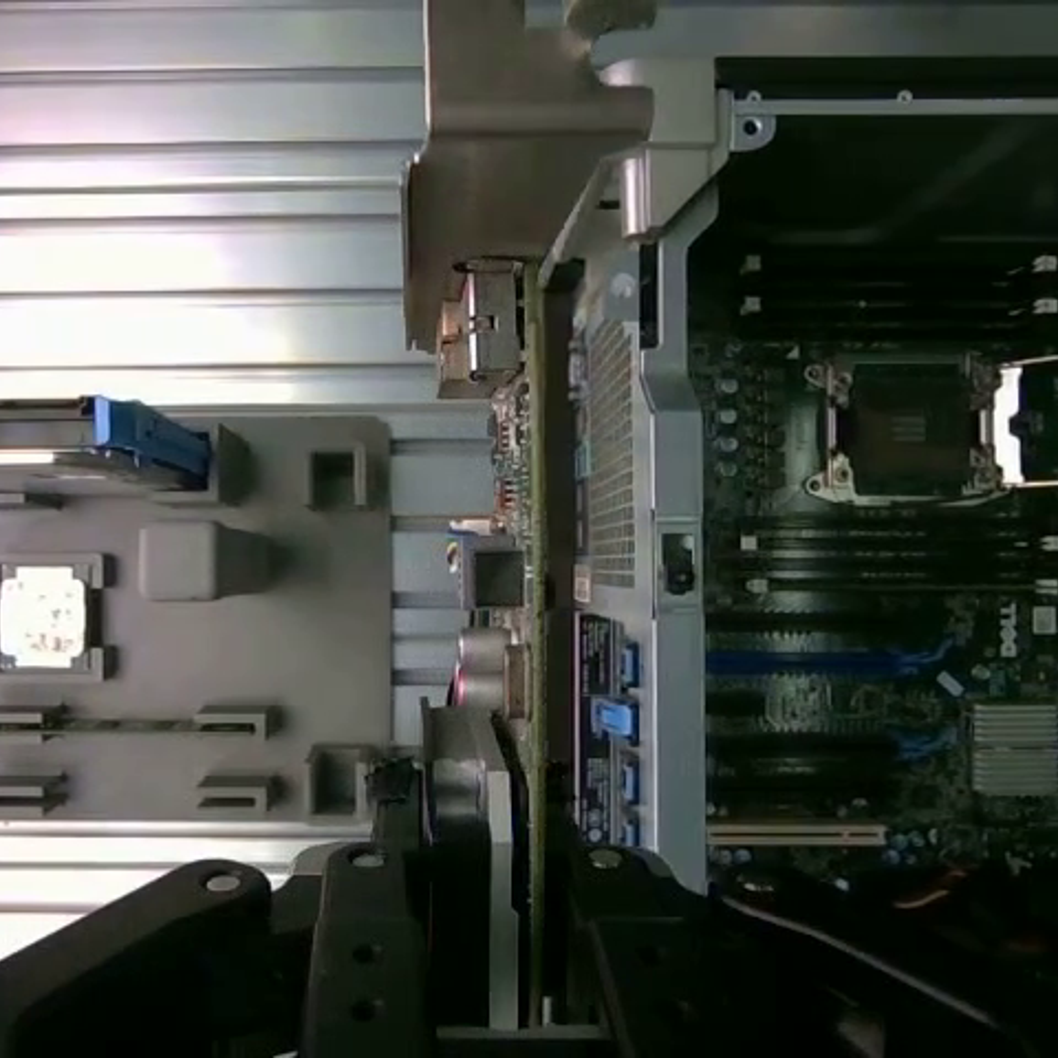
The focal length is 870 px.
camera-to-CPU socket distance:
16.9 inches
object width the CPU socket:
3.3 inches
